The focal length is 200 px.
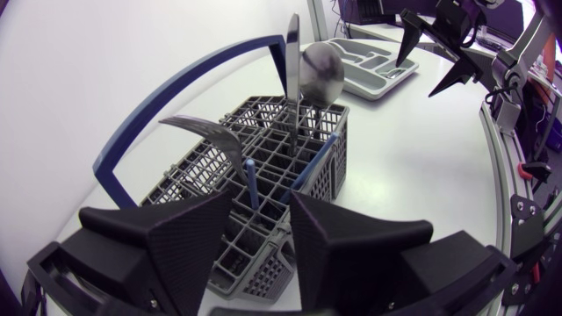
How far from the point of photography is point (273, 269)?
0.461 ft

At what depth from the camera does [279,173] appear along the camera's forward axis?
170mm

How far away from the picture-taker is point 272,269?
139mm

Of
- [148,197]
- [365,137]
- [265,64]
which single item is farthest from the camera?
[265,64]

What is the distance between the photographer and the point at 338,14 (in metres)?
1.304

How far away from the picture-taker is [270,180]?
0.551 ft

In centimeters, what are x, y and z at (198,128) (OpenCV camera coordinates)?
(-4.6, -0.9, 11.7)

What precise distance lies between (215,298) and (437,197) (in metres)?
0.330

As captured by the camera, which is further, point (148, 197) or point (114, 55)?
point (114, 55)

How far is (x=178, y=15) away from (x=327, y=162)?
716 millimetres

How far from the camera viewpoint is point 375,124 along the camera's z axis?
13.85 inches

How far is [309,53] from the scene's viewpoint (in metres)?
0.145

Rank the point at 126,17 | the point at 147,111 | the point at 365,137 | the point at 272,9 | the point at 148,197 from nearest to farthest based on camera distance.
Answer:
the point at 147,111
the point at 148,197
the point at 365,137
the point at 126,17
the point at 272,9

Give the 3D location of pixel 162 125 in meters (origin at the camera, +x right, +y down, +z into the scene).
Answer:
(-0.375, -0.062, 0.599)

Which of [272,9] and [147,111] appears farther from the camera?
[272,9]

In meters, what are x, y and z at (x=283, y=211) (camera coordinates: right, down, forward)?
(0.008, 0.051, 0.144)

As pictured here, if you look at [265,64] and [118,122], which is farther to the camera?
[265,64]

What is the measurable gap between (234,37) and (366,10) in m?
0.949

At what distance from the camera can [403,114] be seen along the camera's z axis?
0.351 m

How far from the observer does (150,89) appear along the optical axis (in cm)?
55.9

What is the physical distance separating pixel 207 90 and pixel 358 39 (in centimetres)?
73.4

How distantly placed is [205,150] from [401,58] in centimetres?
31.2

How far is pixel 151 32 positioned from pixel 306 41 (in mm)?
1027
